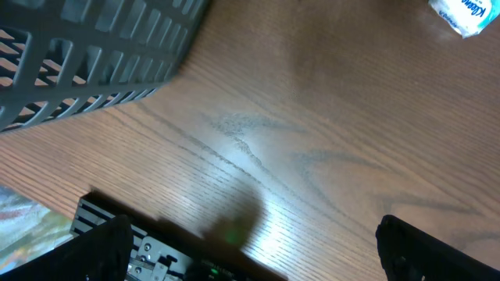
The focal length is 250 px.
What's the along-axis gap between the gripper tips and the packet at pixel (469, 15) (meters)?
0.189 meters.
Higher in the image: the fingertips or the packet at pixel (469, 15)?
The packet at pixel (469, 15).
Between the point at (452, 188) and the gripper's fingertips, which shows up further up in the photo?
The point at (452, 188).
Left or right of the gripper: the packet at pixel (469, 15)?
Right.
